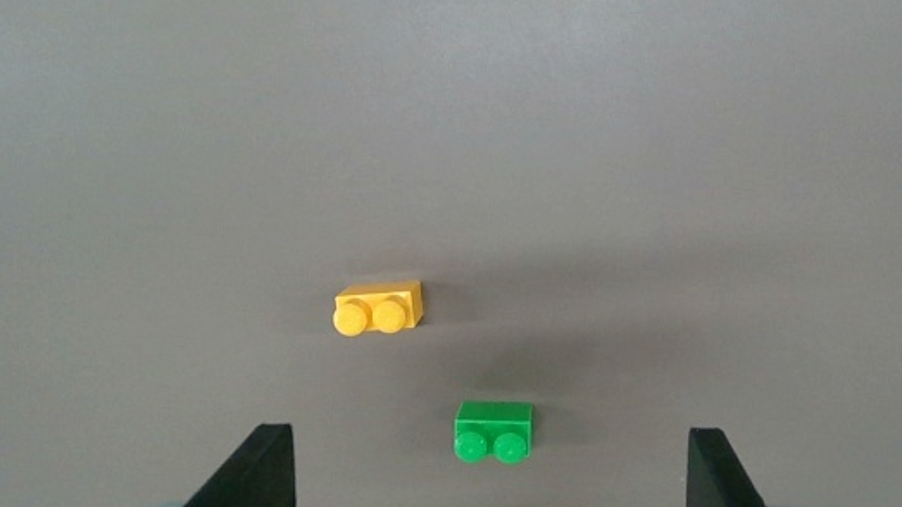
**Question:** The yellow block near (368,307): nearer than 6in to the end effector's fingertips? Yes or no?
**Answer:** No.

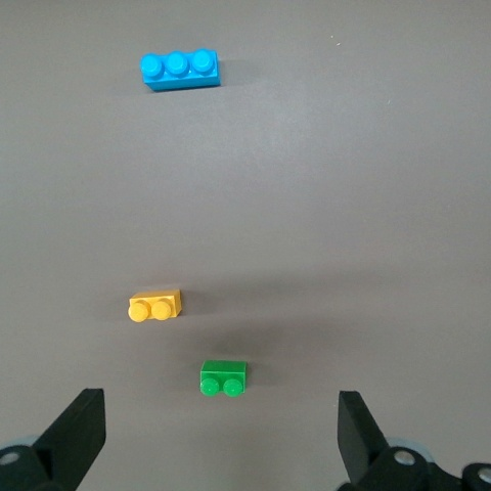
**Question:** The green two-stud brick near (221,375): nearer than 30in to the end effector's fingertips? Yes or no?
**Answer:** Yes.

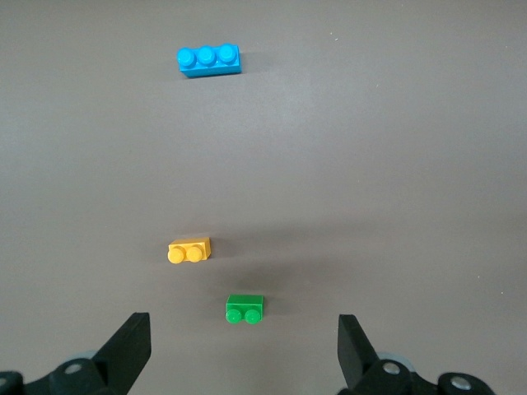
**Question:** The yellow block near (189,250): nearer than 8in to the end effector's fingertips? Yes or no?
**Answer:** No.

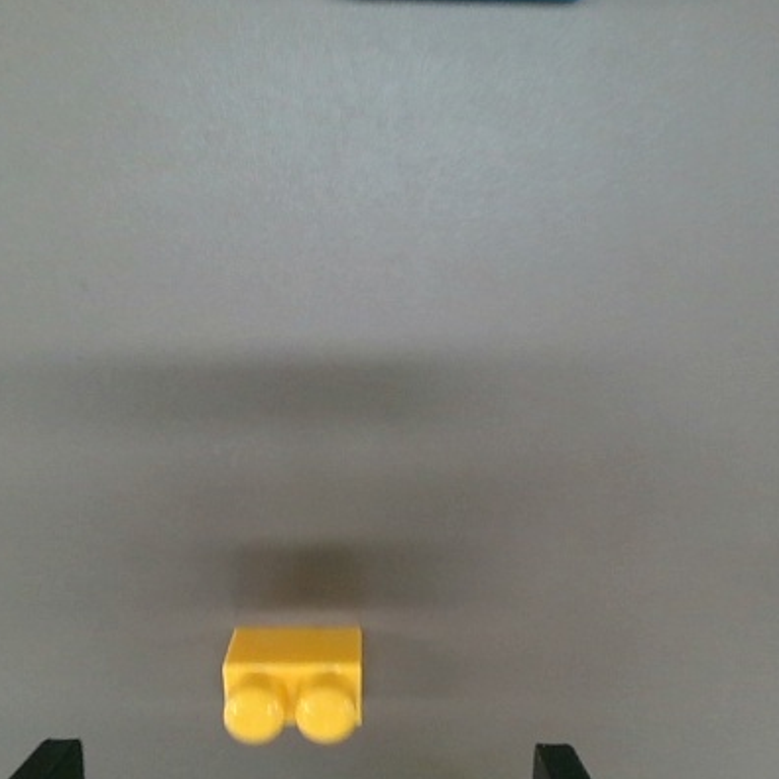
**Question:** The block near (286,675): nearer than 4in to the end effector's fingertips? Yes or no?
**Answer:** No.

